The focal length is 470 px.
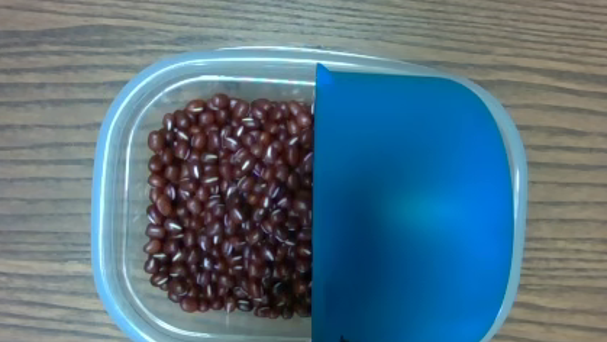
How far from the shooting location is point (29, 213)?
0.784 ft

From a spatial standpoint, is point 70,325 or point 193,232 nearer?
point 193,232

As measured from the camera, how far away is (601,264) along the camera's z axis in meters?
0.251

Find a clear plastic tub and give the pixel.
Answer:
[120,235]

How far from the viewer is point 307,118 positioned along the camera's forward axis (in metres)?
0.197

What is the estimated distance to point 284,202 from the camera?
0.192 m

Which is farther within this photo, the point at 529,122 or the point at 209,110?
the point at 529,122

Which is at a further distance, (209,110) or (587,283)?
(587,283)

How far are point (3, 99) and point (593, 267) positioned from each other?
32.2cm

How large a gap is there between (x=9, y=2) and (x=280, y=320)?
201 millimetres

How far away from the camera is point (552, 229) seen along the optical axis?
25.0cm

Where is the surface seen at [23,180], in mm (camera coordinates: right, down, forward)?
(-138, 5, 239)

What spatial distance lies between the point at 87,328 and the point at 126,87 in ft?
0.454

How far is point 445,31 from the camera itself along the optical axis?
0.249 meters

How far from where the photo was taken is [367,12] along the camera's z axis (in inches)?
9.74

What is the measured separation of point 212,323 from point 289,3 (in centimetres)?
16.0

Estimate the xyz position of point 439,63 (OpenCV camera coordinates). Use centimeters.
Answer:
(7.2, -5.7, 24.9)

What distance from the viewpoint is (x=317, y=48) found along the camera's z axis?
9.70 inches
